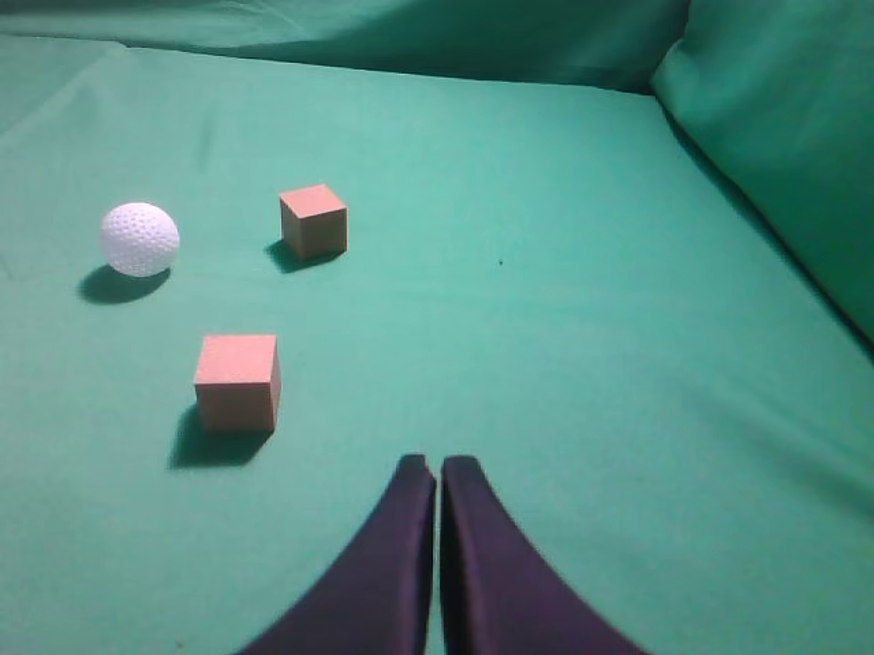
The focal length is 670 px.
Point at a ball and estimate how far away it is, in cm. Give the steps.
Location: (139, 239)
Edge pixels: (140, 202), (140, 277)
Size in the image = 277 - 202 = 75 px
Physical size ≈ 4.1 cm
Distance from the camera = focal length × physical size / size in the image = 670 × 4.1 / 75 = 36.6 cm
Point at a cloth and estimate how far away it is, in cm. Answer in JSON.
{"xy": [779, 123], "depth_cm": 45.2}
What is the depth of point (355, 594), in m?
0.073
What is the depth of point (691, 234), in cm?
46.2
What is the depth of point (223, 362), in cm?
28.1
